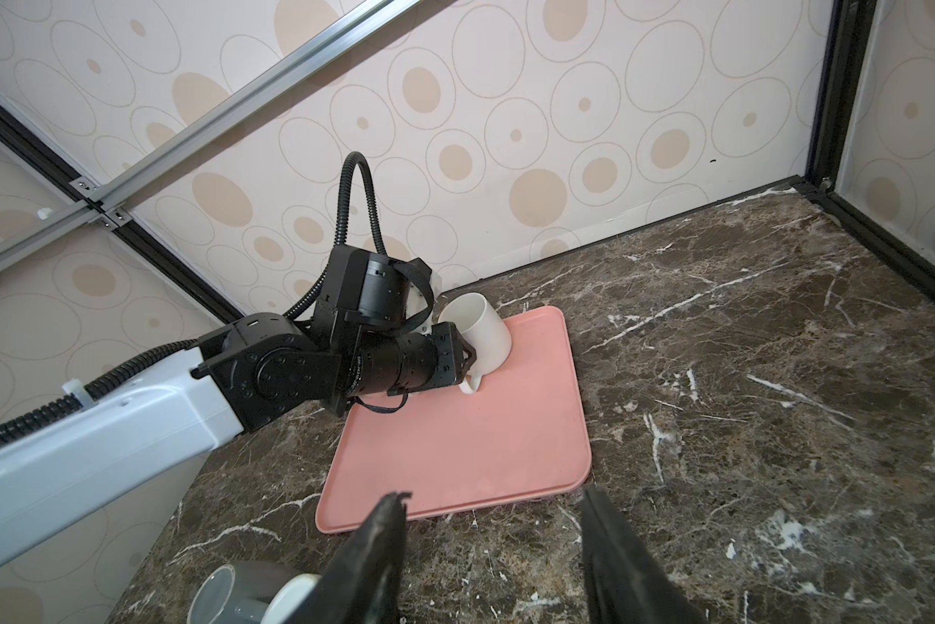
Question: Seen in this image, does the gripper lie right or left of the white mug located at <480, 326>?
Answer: right

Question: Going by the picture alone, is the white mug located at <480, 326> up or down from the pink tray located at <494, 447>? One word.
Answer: up

